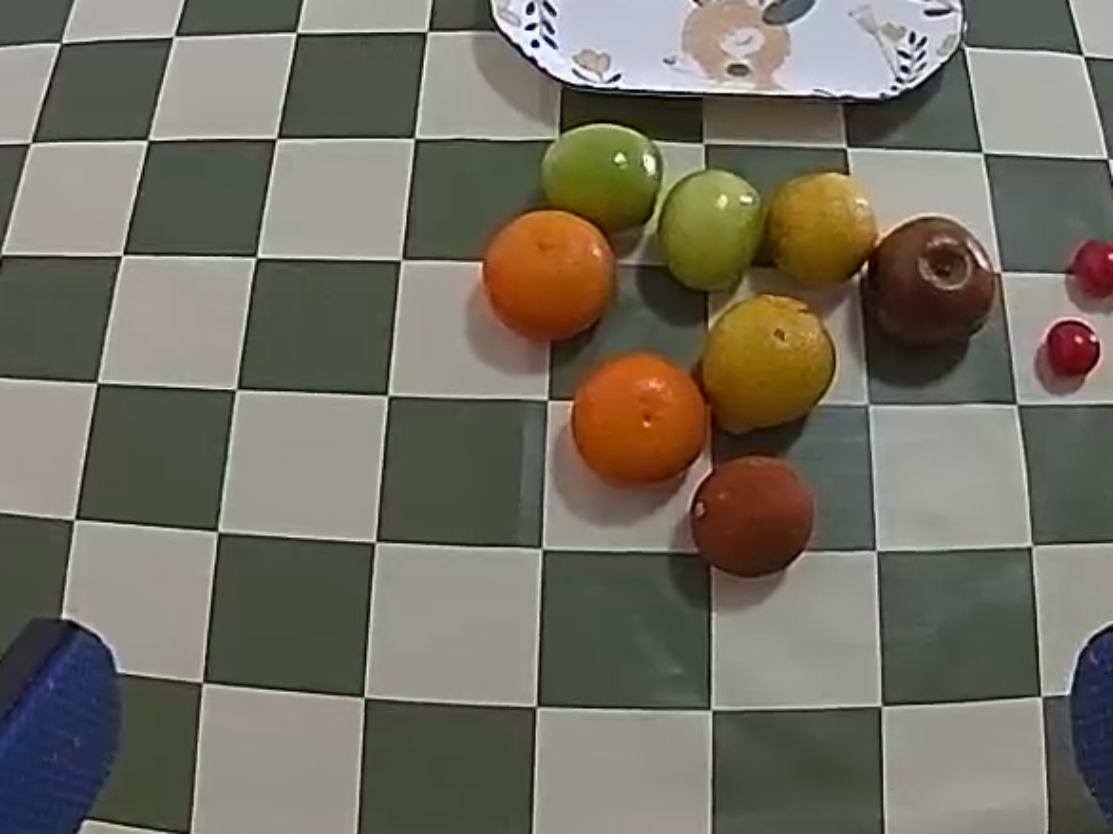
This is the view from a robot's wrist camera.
The brownish round fruit located at (754, 517) stays where it is. Does the dark red apple need to be moved left or right to reach it? left
Is the dark red apple under 1 in wide? Answer yes or no. no
Is the brownish round fruit located at (754, 517) over 1 in wide? Answer yes or no. yes
